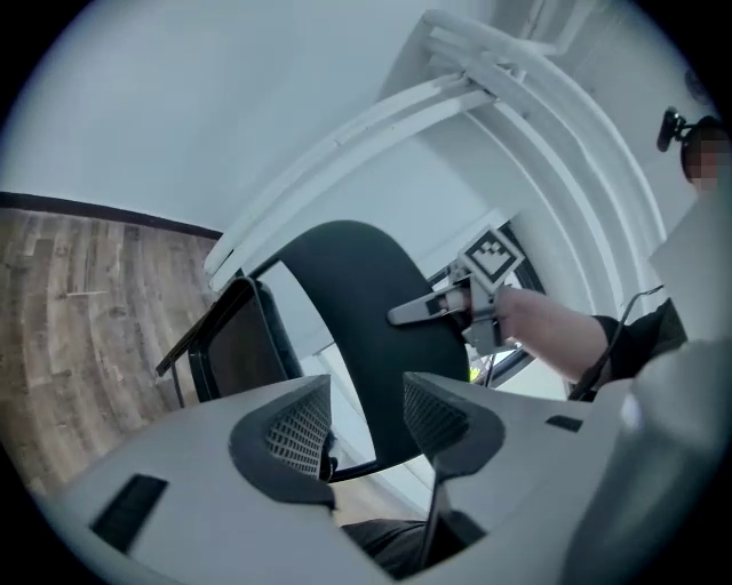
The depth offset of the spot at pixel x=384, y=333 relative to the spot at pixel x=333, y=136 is -42.8 cm.
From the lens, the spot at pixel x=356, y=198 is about 91.7 cm away.
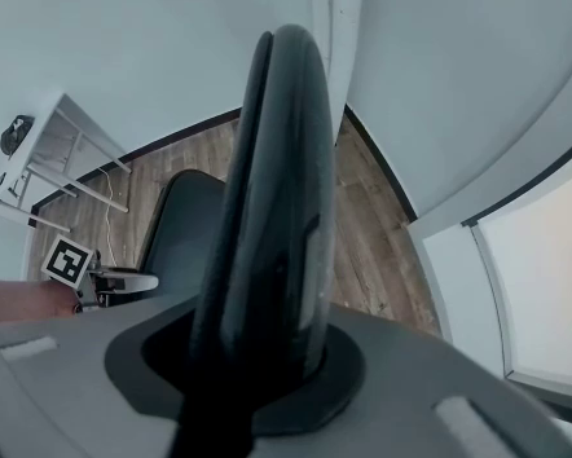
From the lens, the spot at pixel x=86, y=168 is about 109.7 cm away.
